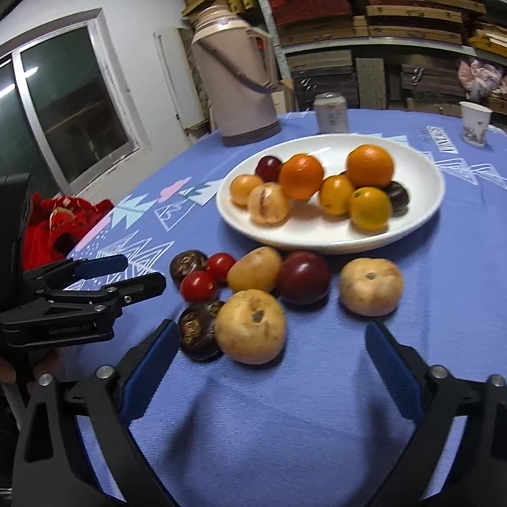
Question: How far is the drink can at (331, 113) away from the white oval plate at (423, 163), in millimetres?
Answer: 239

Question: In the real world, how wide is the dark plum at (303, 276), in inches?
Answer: 1.4

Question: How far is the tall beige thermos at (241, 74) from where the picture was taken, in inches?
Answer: 15.7

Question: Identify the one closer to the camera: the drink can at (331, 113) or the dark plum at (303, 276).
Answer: dark plum

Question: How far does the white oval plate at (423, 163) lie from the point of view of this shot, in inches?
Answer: 9.1

